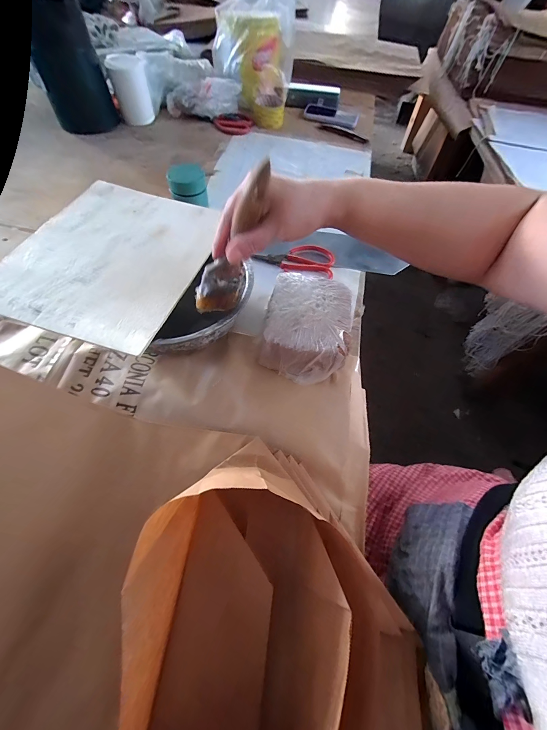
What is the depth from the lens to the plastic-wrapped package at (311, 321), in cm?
40.1
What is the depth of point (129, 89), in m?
0.680
